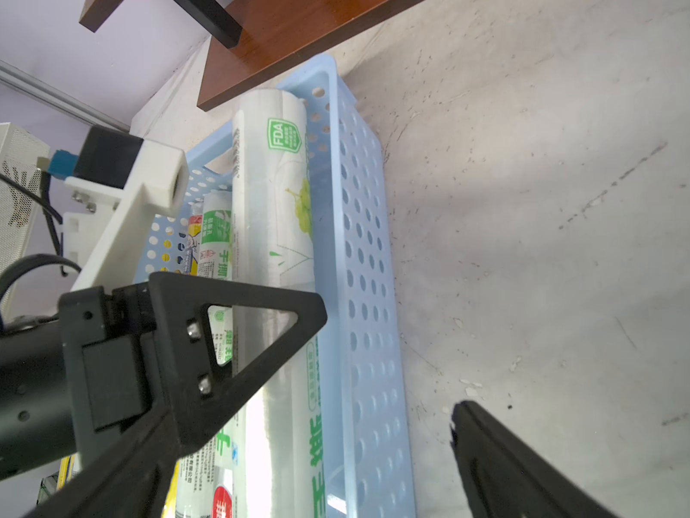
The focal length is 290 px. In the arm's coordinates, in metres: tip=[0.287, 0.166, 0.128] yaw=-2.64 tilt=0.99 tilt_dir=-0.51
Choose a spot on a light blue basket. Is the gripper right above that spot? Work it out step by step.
Light blue basket: pixel (367, 461)
Going straight down, the gripper lands at: (429, 392)
Offset right in the picture ≈ -0.011 m
Offset up in the picture ≈ -0.024 m
Picture right, in the arm's axes = (cos(yaw), sin(yaw)) = (cos(-2.64), sin(-2.64)) = (-0.877, -0.481)
Picture up, in the arm's axes = (-sin(yaw), cos(yaw)) = (0.481, -0.877)
Move = offset right * picture right + offset up * picture up = -0.011 * (-0.877, -0.481) + (-0.024) * (0.481, -0.877) = (-0.002, 0.026) m
Target = tip + move = (0.287, 0.166) + (-0.002, 0.026) = (0.285, 0.192) m
Distance to move = sqrt((-0.002)^2 + 0.026^2) = 0.026 m
Lined up (within 0.02 m)? 0.026 >= 0.02, so no
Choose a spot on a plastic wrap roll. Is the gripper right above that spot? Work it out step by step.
Plastic wrap roll: pixel (280, 482)
Going straight down, the gripper lands at: (429, 392)
Offset right in the picture ≈ -0.046 m
Offset up in the picture ≈ -0.034 m
Picture right, in the arm's axes = (cos(yaw), sin(yaw)) = (cos(-2.64), sin(-2.64)) = (-0.877, -0.481)
Picture up, in the arm's axes = (-sin(yaw), cos(yaw)) = (0.481, -0.877)
Move = offset right * picture right + offset up * picture up = -0.046 * (-0.877, -0.481) + (-0.034) * (0.481, -0.877) = (0.024, 0.052) m
Target = tip + move = (0.287, 0.166) + (0.024, 0.052) = (0.311, 0.218) m
Distance to move = sqrt(0.024^2 + 0.052^2) = 0.057 m
Lined up (within 0.02 m)? 0.057 >= 0.02, so no
